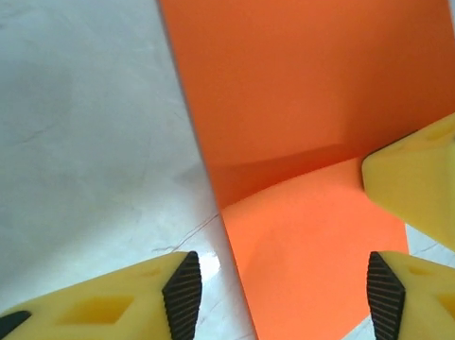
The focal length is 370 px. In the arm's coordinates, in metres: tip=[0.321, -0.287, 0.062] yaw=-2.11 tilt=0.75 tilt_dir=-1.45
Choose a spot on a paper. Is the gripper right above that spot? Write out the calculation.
Paper: pixel (304, 43)
Where the gripper would land: (207, 231)
Gap right in the image ≈ 0.037 m
Gap up in the image ≈ 0.067 m
Image right, in the arm's axes = (cos(yaw), sin(yaw)) = (cos(-2.11), sin(-2.11)) = (-0.513, -0.858)
Image up, in the arm's axes = (-sin(yaw), cos(yaw)) = (0.858, -0.513)
Move = gap right × image right + gap up × image up = 0.037 × (-0.513, -0.858) + 0.067 × (0.858, -0.513) = (0.039, -0.066) m
Target = tip + move = (0.321, -0.287) + (0.039, -0.066) = (0.360, -0.353) m
Distance to move = √(0.039² + (-0.066)²) = 0.077 m
Lined up (within 0.02 m)? 0.077 ≥ 0.02, so no
